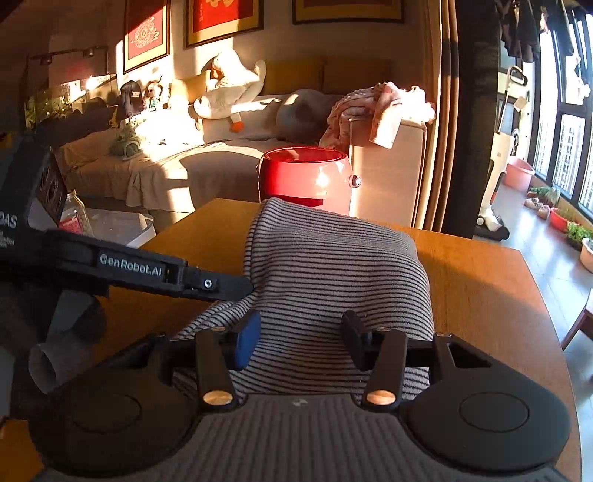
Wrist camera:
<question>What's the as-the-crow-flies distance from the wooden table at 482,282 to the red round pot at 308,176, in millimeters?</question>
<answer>Roughly 455 mm.</answer>
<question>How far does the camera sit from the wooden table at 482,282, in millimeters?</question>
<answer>Roughly 276 mm.</answer>
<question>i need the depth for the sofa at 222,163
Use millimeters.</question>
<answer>Roughly 1075 mm.</answer>
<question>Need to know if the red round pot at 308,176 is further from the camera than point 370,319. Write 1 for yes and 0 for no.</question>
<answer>1</answer>
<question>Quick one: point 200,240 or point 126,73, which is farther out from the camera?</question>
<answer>Point 126,73.</answer>
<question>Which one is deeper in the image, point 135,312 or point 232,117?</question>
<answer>Point 232,117.</answer>
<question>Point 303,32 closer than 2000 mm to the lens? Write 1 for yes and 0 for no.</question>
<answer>1</answer>
